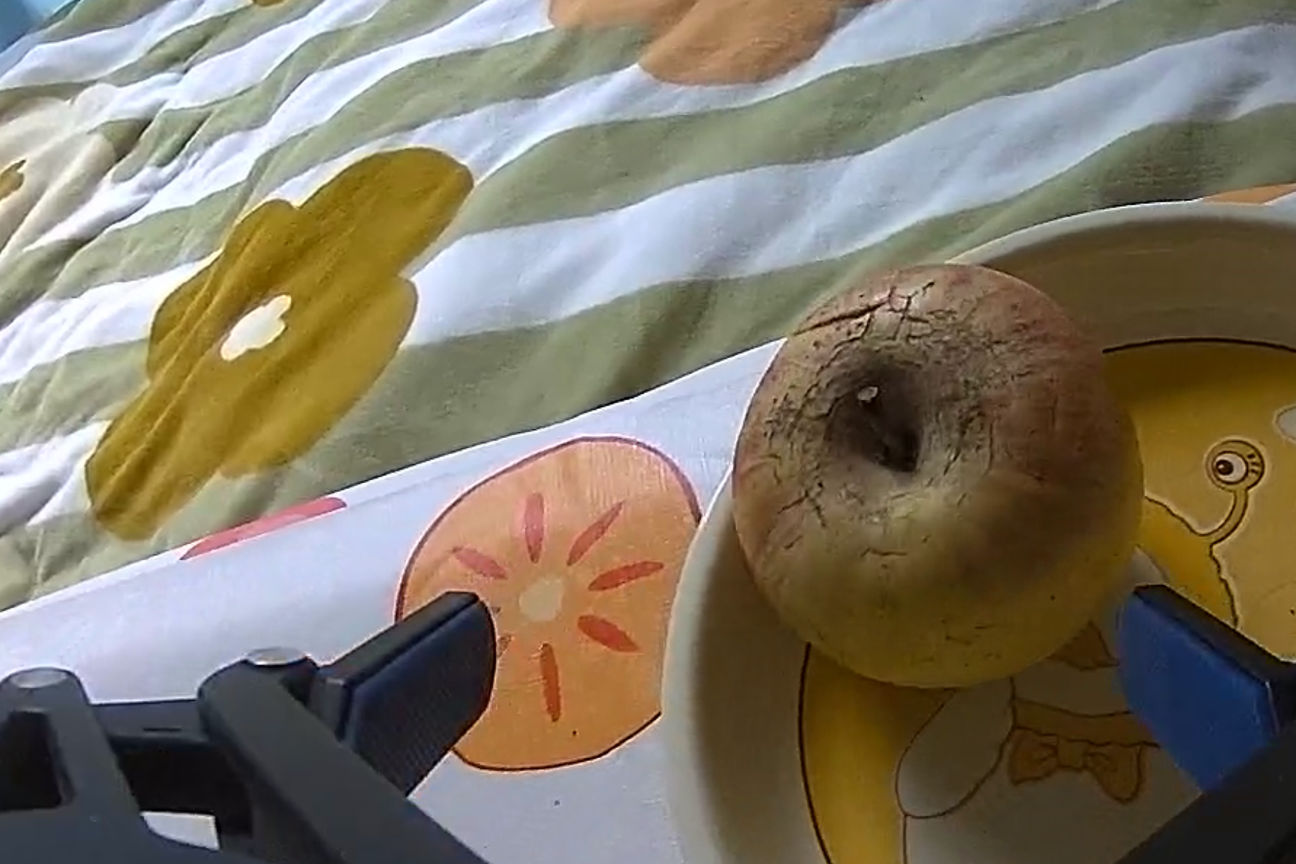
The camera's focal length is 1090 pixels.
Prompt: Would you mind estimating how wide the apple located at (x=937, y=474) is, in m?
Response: ~0.069 m

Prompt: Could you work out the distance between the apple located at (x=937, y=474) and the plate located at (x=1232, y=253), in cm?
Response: ~10.2 cm

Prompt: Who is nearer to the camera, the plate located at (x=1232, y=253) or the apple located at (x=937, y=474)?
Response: the apple

